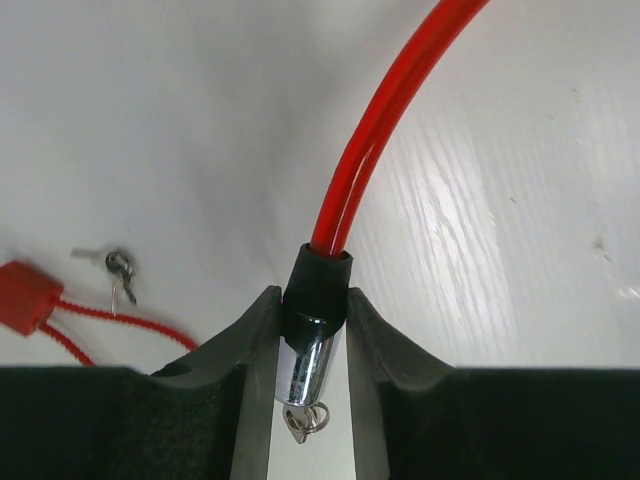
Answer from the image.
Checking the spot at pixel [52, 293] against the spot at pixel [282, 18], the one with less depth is the spot at pixel [282, 18].
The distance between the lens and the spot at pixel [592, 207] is 183 millimetres.
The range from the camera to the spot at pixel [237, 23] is 178 millimetres.
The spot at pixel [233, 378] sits 66 millimetres from the camera.
